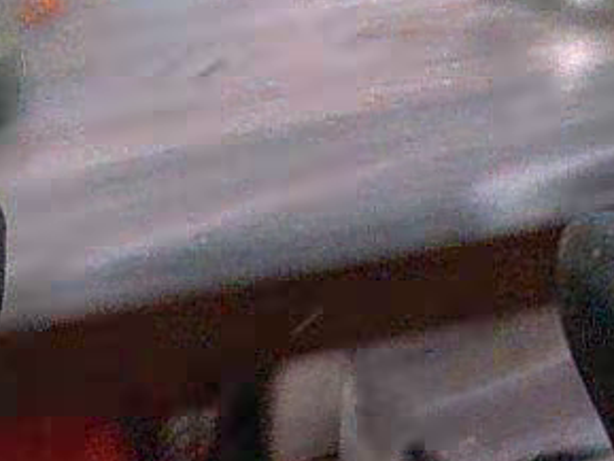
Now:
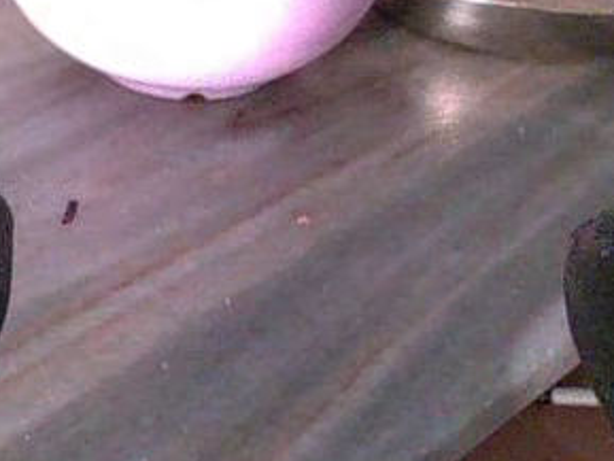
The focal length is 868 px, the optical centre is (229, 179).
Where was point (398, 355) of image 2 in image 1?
[392, 169]
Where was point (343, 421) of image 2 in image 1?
[330, 191]
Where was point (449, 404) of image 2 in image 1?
[411, 197]
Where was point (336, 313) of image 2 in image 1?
[362, 142]
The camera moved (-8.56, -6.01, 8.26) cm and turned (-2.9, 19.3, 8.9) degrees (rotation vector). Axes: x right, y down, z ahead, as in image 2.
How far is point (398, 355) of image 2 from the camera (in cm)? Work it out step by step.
In image 1: (392, 169)
Lens distortion: small
With the camera's turn undone = (392, 169) rotated by (2.9, -19.3, -8.9) degrees = (91, 123)
Disparity in x = 91 - 398 = -307 px
Pixels from centre = 91 - 229 = -138 px
Depth = (focal length × move right - pixels from centre × move ahead) / disparity = (868 × (-8.56) - (-138) × 8.26) / (-307) = (-7430.08 - (-1139.88)) / (-307) = -6290.2 / (-307) = 20.5 cm
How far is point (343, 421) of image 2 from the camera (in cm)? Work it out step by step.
In image 1: (330, 191)
Lens distortion: small
With the camera's turn undone = (330, 191) rotated by (2.9, -19.3, -8.9) degrees = (32, 154)
Disparity in x = 32 - 343 = -311 px
Pixels from centre = 32 - 229 = -197 px
Depth = (focal length × move right - pixels from centre × move ahead) / disparity = (868 × (-8.56) - (-197) × 8.26) / (-311) = (-7430.08 - (-1627.22)) / (-311) = -5802.86 / (-311) = 18.7 cm
